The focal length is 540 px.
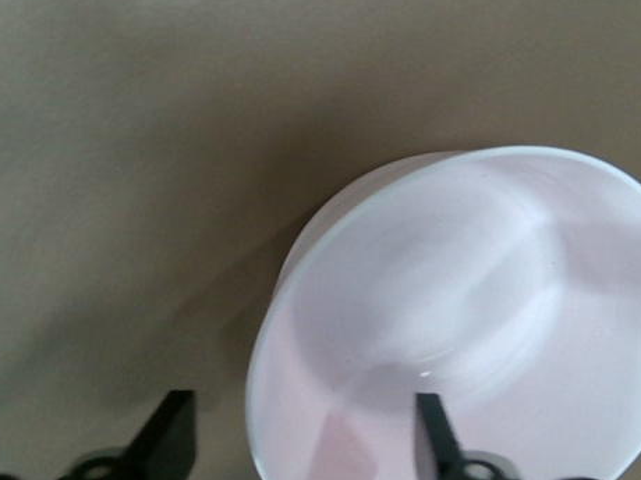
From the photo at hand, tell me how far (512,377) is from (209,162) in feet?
0.415

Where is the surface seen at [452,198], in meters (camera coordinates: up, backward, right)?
(0.013, -0.165, 0.041)

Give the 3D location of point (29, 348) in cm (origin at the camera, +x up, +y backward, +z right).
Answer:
(-3.2, -16.1, -8.5)

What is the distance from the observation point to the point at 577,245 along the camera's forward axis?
170 mm

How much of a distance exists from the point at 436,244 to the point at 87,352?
0.112m

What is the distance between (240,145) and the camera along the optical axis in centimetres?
15.0

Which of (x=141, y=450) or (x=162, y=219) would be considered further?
(x=162, y=219)

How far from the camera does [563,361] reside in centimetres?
18.2

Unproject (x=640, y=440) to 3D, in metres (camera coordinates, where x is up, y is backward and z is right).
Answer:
(-0.063, -0.167, 0.100)

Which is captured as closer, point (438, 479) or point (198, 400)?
point (438, 479)

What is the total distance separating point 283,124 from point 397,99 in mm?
33

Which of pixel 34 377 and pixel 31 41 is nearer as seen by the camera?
pixel 31 41

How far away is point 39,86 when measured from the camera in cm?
13.5

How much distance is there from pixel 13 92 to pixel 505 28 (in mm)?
131

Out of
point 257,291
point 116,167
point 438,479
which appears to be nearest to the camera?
point 438,479

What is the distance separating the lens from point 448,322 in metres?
0.184

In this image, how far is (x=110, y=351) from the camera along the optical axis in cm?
16.6

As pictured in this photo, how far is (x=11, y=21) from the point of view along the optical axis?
128 mm

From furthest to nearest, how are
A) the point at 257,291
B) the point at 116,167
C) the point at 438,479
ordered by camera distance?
the point at 257,291
the point at 116,167
the point at 438,479

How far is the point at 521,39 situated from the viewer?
0.149 m

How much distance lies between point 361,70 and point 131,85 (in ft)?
0.199

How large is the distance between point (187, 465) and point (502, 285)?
0.113 metres

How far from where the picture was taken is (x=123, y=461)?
12.1cm
